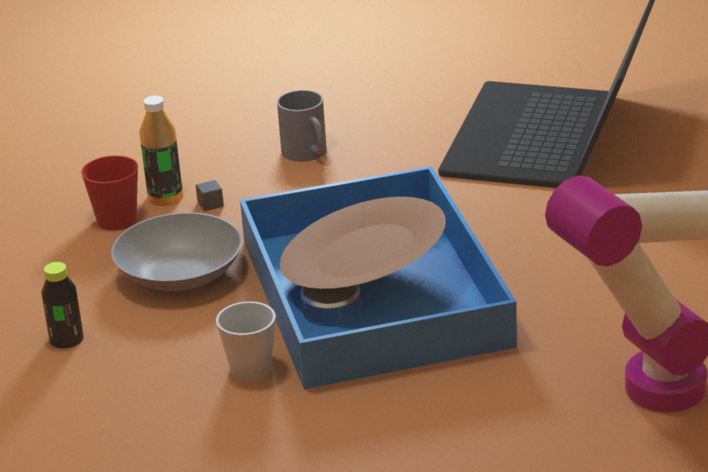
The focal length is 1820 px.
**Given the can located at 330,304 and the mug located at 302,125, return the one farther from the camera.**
mug

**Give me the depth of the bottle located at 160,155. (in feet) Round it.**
9

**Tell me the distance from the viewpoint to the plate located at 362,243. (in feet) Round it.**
9

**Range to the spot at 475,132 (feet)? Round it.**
10

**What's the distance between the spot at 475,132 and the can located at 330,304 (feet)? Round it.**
2

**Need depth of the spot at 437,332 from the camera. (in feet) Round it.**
8

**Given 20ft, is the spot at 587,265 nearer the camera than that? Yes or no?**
Yes.

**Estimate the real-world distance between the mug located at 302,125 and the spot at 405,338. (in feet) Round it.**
2

